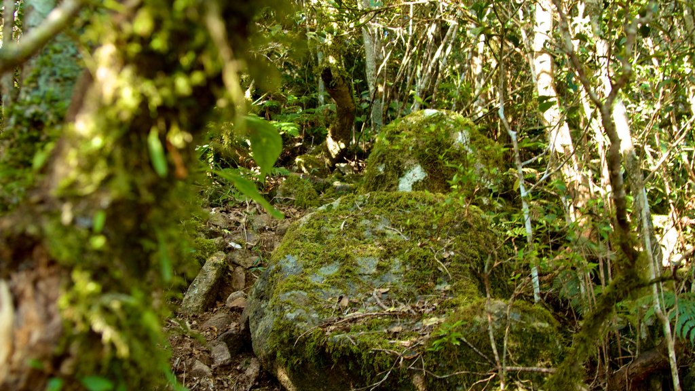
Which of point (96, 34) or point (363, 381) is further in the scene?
point (363, 381)

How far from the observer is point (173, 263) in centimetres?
99

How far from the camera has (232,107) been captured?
86 cm

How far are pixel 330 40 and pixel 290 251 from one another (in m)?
4.37

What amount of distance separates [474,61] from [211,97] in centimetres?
638

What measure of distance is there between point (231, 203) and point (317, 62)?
13.2ft

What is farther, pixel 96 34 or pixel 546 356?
pixel 546 356

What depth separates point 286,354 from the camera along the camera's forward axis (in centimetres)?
317

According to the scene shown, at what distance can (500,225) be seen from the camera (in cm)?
444

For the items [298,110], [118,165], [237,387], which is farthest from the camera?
[298,110]

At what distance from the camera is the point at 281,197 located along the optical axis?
6.54 metres

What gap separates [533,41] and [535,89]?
53cm

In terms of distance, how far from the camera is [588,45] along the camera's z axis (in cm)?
454

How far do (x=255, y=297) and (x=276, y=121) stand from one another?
4.05 m

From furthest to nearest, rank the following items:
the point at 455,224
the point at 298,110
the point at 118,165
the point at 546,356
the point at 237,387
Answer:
the point at 298,110 > the point at 455,224 > the point at 237,387 > the point at 546,356 > the point at 118,165

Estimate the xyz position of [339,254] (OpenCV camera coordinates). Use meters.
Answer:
(-0.07, 0.48, 3.83)

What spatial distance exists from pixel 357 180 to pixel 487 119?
6.84 ft

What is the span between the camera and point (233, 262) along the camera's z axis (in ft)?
16.6

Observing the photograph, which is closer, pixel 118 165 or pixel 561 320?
pixel 118 165

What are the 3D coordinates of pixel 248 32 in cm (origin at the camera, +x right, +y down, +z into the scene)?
(-19, -32, 91)

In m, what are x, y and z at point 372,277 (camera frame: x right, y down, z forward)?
(0.19, 0.63, 3.60)

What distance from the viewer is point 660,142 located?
4.45 meters

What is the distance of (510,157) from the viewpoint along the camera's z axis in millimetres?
6184
